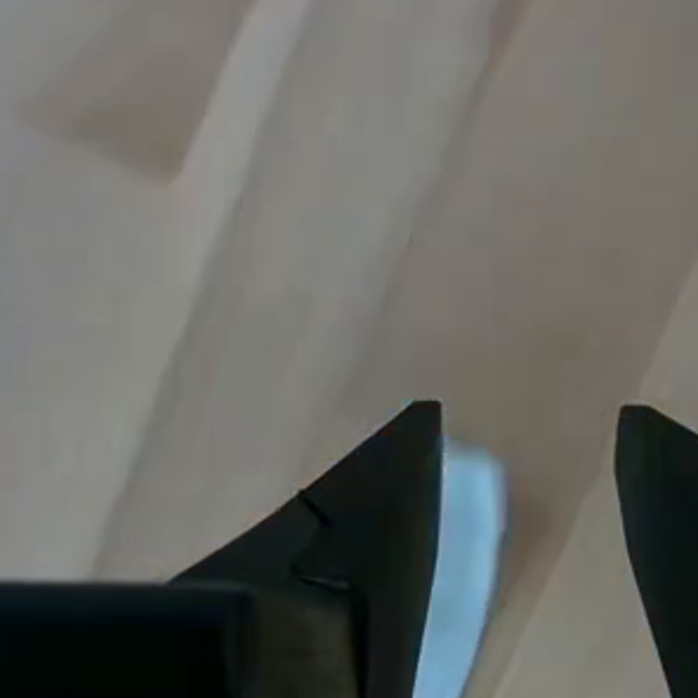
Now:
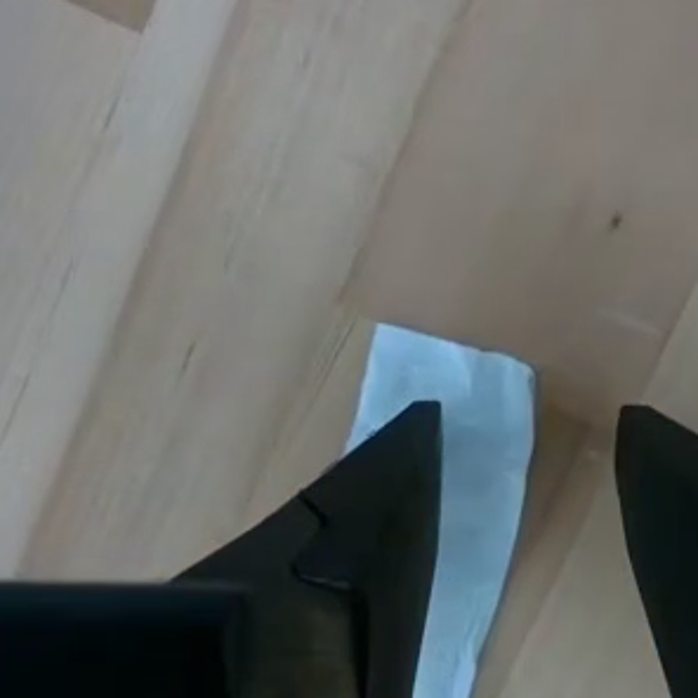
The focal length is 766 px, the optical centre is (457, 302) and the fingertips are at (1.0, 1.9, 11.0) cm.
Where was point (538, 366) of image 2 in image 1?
[508, 461]
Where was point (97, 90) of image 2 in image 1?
[136, 227]
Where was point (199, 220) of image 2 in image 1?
[224, 331]
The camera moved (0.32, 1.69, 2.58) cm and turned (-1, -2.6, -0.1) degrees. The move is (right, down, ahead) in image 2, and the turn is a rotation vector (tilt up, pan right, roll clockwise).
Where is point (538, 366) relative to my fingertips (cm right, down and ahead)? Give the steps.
Match in image 1: (508, 461)
Lens distortion: small
Without the rotation = (508, 461) rotated by (1, 2.6, 0.1) degrees = (543, 448)
Disparity in y = 448 − 366 = 82 px
Pixels from centre = 448 − 302 = 146 px
Depth = (focal length × move down − pixels from centre × move ahead) / disparity = (766 × 1.69 − 146 × 2.58) / 82 = (1294.54 − 376.68) / 82 = 917.86 / 82 = 11.2 cm
Right of the camera = (x − centre x) × depth / focal length = (538 − 457) × 11.2 / 766 = 1.2 cm
Down from the camera = (y − centre y) × depth / focal length = (366 − 302) × 11.2 / 766 = 0.9 cm
From the fingertips = (right, down, depth) − fingertips = (1.2, 0.9, 11.2) − (1.0, 1.9, 11.0) = (0.2, -1.0, 0.2) cm
Would the fingertips close on that exact spot? yes
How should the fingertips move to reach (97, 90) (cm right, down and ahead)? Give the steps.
Match in image 1: (136, 227)
Lens distortion: small
Without the rotation = (136, 227) rotated by (1, 2.6, 0.1) degrees = (176, 214)
Disparity in y = 214 − 90 = 124 px
Pixels from centre = 214 − 302 = -88 px
Depth = (focal length × move down − pixels from centre × move ahead) / disparity = (766 × 1.69 − (-88) × 2.58) / 124 = (1294.54 − (-227.04)) / 124 = 1521.58 / 124 = 12.3 cm
Right of the camera = (x − centre x) × depth / focal length = (97 − 457) × 12.3 / 766 = -5.8 cm
Down from the camera = (y − centre y) × depth / focal length = (90 − 302) × 12.3 / 766 = -3.4 cm
From the fingertips = (right, down, depth) − fingertips = (-5.8, -3.4, 12.3) − (1.0, 1.9, 11.0) = (-6.8, -5.3, 1.3) cm
Would the fingertips close on that exact spot? no
